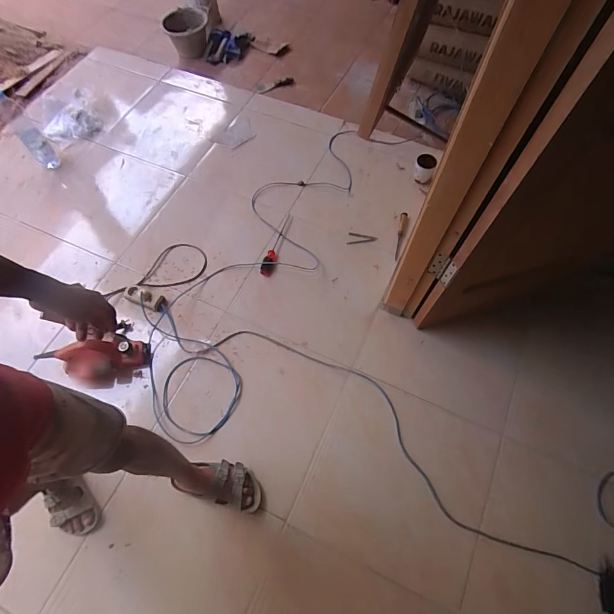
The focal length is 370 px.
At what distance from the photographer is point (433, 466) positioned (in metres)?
1.075

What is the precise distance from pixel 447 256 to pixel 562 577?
840 millimetres

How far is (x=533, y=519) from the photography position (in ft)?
3.220

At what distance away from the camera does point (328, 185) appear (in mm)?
1477

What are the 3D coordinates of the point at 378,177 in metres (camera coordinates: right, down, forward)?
(0.316, -0.566, 1.614)

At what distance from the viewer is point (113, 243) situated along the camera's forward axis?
1.450 meters

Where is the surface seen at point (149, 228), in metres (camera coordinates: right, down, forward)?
(-0.622, -0.311, 1.462)

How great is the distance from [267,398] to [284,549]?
15.97 inches

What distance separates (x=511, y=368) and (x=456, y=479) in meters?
0.376

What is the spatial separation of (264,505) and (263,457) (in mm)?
127

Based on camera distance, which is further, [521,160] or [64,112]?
[64,112]

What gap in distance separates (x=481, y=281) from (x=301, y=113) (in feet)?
3.472

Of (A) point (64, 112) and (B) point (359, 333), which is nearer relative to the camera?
(B) point (359, 333)

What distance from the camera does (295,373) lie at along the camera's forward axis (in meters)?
1.198

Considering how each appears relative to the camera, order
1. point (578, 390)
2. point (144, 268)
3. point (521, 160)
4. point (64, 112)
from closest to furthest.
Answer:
point (521, 160), point (578, 390), point (144, 268), point (64, 112)

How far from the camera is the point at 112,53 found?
1.796 metres

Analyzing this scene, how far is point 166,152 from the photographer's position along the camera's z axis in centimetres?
157.1

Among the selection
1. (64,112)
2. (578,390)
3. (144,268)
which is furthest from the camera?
(64,112)

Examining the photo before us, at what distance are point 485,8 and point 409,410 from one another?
58.17 inches

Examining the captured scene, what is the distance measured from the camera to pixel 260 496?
3.460 feet

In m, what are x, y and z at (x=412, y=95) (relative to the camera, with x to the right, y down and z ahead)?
(0.491, -0.981, 1.700)

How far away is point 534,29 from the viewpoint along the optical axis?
0.478 meters
